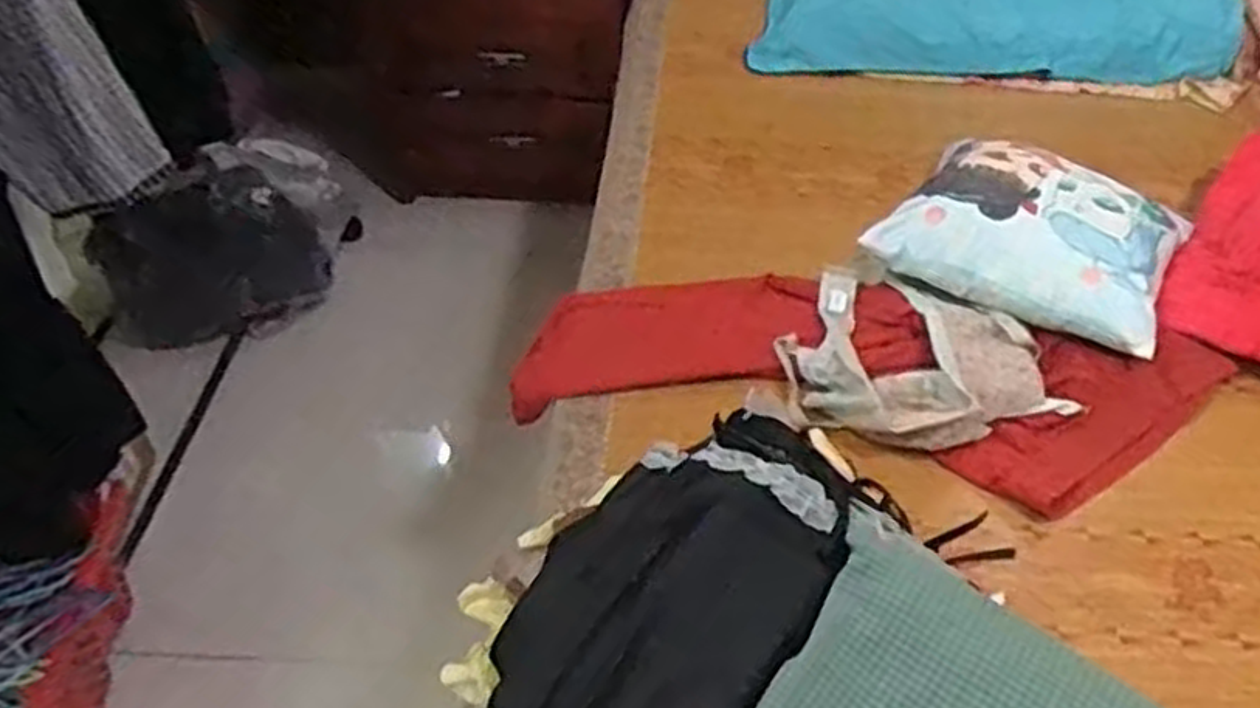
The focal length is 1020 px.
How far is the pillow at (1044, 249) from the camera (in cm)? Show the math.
Edges: (864, 232), (1158, 338)
Actual span ~ 32.9 cm
Span in the image = sqrt((1158 - 864)**2 + (338 - 232)**2) = 313 px
Distance from the camera = focal length * actual span / span in the image = 1020 * 32.9 / 313 = 107.2 cm
